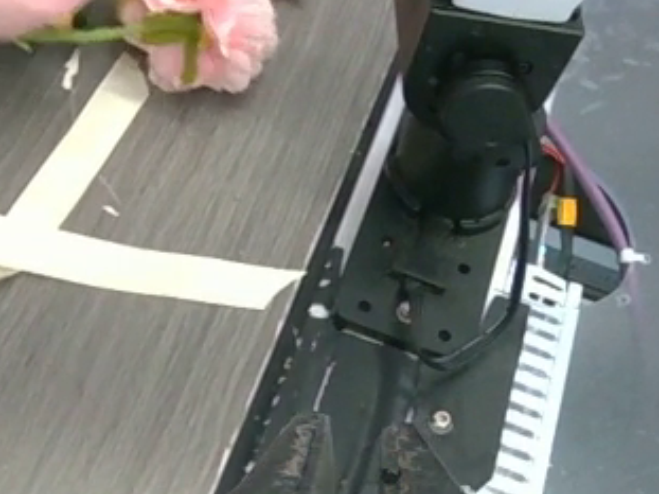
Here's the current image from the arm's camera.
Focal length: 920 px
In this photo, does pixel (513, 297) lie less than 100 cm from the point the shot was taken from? Yes
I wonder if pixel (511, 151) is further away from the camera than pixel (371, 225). No
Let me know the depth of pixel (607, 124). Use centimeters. 52.9 cm
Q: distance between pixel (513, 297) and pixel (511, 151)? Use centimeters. 8.6 cm
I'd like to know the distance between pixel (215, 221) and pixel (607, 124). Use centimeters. 23.7 cm
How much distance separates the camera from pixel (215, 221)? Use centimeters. 45.0 cm
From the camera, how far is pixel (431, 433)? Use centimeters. 40.5 cm
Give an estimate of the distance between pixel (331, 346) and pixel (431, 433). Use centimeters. 6.1 cm
